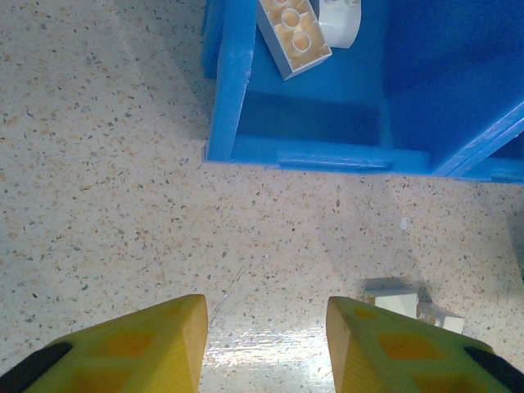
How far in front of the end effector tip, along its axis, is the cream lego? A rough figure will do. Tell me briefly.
166 millimetres along the approach axis.

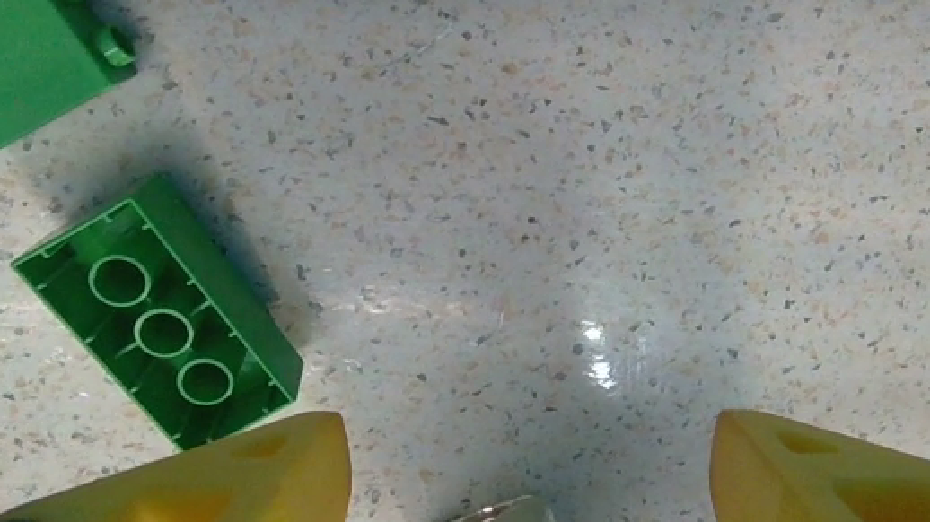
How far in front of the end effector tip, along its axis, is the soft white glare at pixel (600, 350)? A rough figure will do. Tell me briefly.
99 millimetres along the approach axis.

